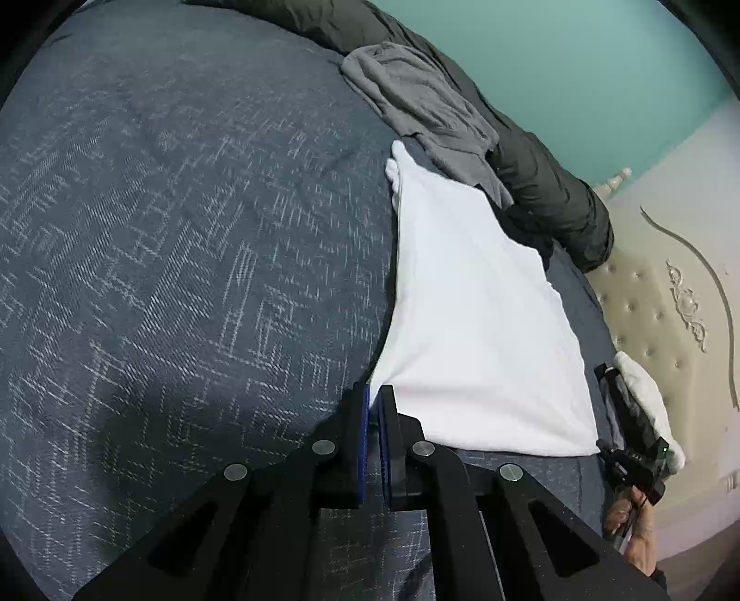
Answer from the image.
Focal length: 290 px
How far does pixel (329, 377) lie from the point of view of this shot?
Answer:
13.0 cm.
please estimate depth for pixel (268, 522)
Answer:
4.8 cm.
Which sits closer to the camera, pixel (256, 493) or pixel (418, 274), in this frame?
Answer:
Pixel (256, 493).
From the camera's point of view, is pixel (330, 187) more than 10 cm away?
Answer:
Yes.
Depth reading at pixel (538, 406)?
Answer:
24.1 cm.
